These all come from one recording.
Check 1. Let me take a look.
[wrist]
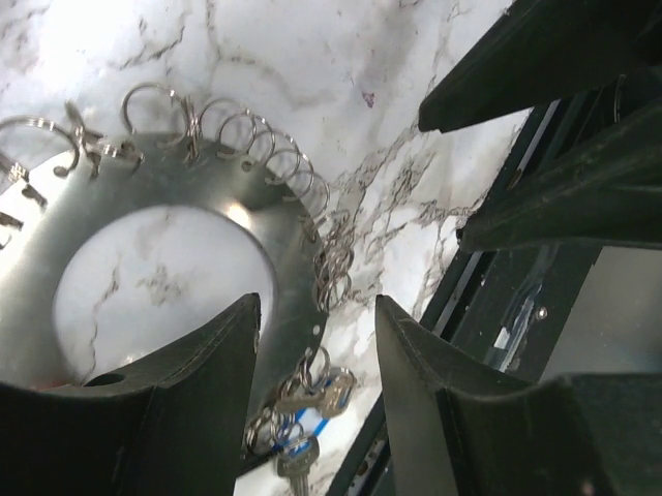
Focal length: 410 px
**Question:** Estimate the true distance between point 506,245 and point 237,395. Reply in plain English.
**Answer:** Estimated: 8.3 cm.

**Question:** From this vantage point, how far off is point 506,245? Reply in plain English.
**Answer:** About 10.6 cm from the camera.

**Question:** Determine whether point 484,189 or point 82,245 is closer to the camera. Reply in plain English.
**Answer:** Point 82,245, by the look of it.

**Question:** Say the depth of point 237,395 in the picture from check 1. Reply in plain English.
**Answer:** The camera is 11.2 cm from point 237,395 in the picture from check 1.

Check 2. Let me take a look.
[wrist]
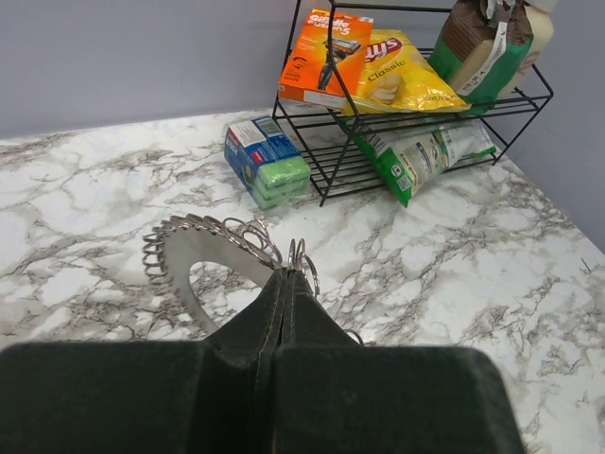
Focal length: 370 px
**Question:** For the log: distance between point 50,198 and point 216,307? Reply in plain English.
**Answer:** Looks like 26.0 cm.

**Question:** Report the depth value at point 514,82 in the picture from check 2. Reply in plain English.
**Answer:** Looks like 60.9 cm.

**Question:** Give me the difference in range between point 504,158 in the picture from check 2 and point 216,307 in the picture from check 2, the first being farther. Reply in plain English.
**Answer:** Close to 35.1 cm.

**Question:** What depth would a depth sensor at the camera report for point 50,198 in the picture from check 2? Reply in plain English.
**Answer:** Roughly 47.0 cm.

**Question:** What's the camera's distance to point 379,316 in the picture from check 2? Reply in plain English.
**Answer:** It's about 49.1 cm away.

